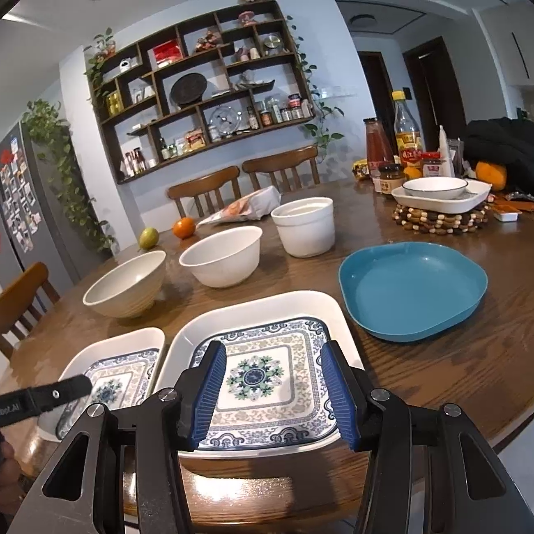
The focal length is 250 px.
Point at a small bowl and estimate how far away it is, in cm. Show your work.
Location: (225, 258)
Opposite edges: (188, 269), (259, 249)
Size in the image = √((259 − 188)² + (269 − 249)²) = 74 px
True size ≈ 8.6 cm
Depth = focal length × true size ÷ size in the image = 250 × 8.6 ÷ 74 = 29.1 cm
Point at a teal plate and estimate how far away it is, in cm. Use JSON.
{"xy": [403, 291], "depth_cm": 20.5}
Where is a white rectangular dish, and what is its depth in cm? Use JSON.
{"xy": [272, 408], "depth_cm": 14.5}
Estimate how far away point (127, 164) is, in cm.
127.4
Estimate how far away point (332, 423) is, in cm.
12.6
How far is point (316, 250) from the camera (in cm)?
31.6
